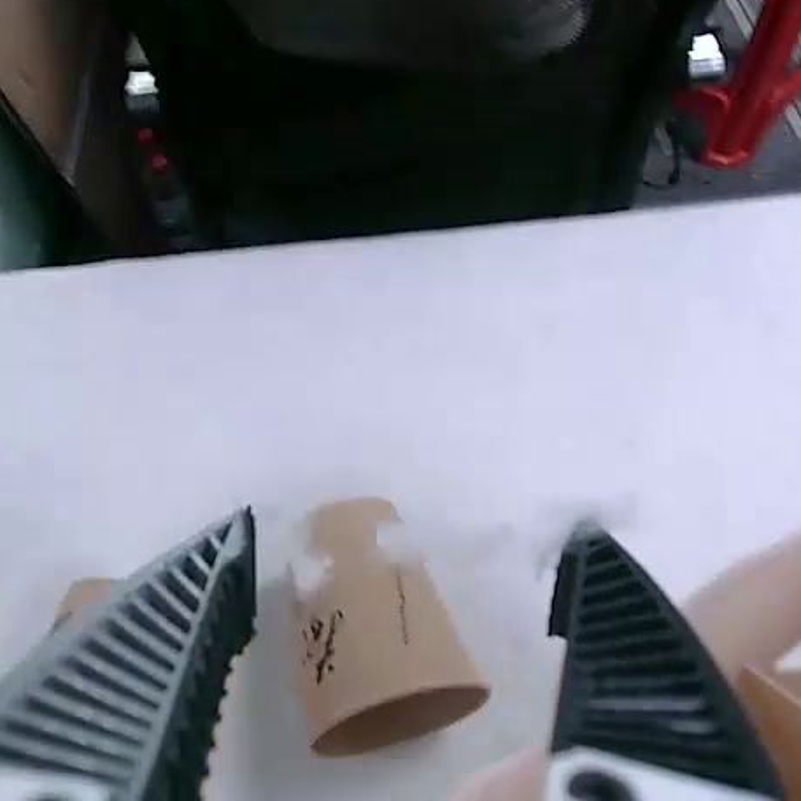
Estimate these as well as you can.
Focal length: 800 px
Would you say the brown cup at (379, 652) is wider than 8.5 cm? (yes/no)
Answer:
No
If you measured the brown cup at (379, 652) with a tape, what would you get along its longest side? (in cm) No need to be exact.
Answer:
10 cm
